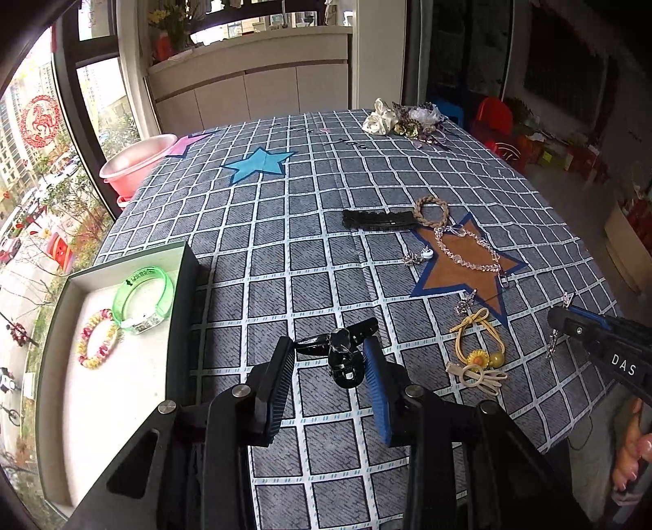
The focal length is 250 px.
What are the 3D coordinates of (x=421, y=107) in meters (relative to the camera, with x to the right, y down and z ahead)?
(0.208, -0.386, 0.444)

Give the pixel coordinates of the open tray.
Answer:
[122,408]

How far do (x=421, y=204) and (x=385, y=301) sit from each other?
0.504 ft

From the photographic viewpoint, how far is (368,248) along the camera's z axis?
0.245 m

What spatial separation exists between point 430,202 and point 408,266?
0.393 ft

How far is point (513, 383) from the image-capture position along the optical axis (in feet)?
0.506

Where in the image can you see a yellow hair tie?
[479, 347]

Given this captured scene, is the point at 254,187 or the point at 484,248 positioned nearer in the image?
the point at 484,248

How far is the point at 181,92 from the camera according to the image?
0.908 m

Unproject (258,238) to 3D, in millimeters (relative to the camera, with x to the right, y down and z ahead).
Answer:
(-74, -42, 257)

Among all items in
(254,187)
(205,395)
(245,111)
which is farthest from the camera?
(245,111)

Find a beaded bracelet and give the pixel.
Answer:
(98, 345)

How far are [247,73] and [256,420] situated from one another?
1.489 metres

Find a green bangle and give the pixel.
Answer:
[144, 298]

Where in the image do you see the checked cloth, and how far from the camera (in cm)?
[285, 212], 28.1 cm

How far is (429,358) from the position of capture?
17.5cm

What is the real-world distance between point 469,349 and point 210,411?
0.621 ft

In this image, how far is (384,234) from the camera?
0.845ft

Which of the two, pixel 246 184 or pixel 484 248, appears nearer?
pixel 484 248

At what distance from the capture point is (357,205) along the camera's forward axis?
0.287m

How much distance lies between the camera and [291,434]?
14.5 centimetres

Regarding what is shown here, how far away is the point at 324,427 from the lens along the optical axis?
0.486ft
